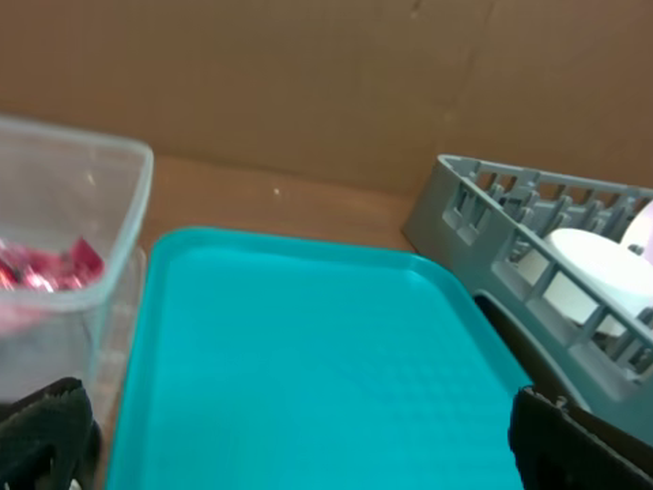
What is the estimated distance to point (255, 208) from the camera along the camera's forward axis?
517 mm

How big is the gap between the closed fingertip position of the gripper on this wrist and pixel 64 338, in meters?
0.16

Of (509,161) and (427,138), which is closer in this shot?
(427,138)

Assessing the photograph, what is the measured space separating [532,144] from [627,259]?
0.30 metres

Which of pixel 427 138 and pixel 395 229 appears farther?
pixel 427 138

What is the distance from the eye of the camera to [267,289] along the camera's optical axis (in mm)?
394

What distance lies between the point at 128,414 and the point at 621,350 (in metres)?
0.33

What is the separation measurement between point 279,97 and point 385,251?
0.25 m

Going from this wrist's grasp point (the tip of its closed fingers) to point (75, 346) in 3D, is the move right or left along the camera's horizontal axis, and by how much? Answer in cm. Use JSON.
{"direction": "left", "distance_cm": 11.5}

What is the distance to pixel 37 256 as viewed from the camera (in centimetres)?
28.9

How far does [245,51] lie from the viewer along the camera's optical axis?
1.752 feet

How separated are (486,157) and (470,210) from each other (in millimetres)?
249

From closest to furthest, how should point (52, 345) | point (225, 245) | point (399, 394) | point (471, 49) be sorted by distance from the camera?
point (52, 345) → point (399, 394) → point (225, 245) → point (471, 49)

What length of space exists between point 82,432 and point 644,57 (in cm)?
80.1

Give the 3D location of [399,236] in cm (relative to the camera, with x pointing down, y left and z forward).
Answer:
(-1.1, -9.0, 55.9)

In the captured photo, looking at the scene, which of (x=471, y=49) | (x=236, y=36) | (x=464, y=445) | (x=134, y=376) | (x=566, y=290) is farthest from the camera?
(x=471, y=49)

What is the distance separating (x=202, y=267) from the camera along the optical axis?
391mm

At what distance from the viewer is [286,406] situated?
29.2 centimetres

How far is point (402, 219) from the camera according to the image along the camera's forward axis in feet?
1.99

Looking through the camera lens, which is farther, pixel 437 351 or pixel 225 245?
pixel 225 245

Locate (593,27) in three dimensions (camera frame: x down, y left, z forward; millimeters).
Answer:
(-288, -354, 603)

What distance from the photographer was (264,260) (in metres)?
0.43

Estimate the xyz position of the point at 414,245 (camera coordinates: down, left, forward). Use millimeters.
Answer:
(1, -105, 542)

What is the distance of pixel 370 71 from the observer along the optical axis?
575 millimetres

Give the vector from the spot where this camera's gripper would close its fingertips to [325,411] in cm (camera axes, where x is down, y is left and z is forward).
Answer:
(7.8, -0.6, 20.3)

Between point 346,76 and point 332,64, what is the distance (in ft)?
0.08

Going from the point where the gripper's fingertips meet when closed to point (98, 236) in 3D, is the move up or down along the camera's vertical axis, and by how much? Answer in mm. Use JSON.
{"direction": "up", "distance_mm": 41}
